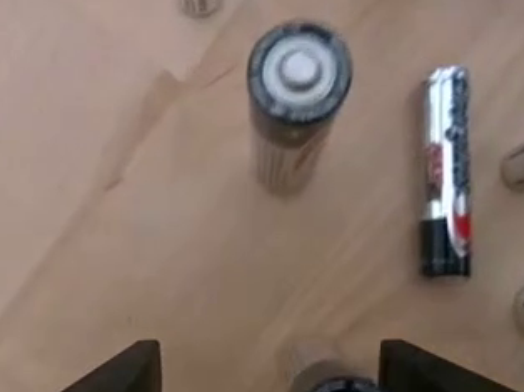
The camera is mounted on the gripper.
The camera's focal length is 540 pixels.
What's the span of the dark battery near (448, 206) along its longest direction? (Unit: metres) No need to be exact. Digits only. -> 0.04
